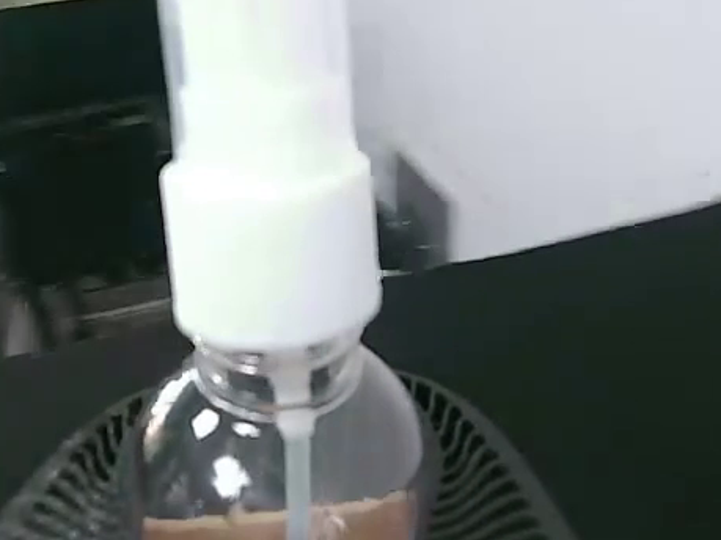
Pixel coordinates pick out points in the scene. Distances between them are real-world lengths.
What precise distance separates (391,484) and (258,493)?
19 millimetres

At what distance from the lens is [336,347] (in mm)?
95

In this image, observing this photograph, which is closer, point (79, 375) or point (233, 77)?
point (233, 77)

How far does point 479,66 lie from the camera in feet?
3.145

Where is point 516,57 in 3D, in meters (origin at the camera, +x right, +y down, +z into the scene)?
(0.187, -0.257, 0.874)

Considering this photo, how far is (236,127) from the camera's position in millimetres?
81

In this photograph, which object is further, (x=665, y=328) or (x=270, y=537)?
(x=665, y=328)

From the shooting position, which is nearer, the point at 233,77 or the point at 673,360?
the point at 233,77

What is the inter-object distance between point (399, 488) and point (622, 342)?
29.7 centimetres

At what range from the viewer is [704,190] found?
63.6 centimetres

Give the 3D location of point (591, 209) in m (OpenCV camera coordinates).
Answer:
(0.251, -0.066, 0.791)

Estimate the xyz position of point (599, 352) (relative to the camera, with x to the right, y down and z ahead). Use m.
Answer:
(0.120, 0.041, 0.366)

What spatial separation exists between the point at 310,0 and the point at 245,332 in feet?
0.130

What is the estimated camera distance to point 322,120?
3.26 inches

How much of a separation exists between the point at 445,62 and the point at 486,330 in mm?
749

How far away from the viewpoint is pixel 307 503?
9.4 centimetres

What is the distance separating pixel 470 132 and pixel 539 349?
704 mm

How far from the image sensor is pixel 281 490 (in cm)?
9.3

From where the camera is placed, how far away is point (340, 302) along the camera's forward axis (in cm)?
9.1

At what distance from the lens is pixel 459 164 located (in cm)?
107.6

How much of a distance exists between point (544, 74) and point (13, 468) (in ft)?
2.286
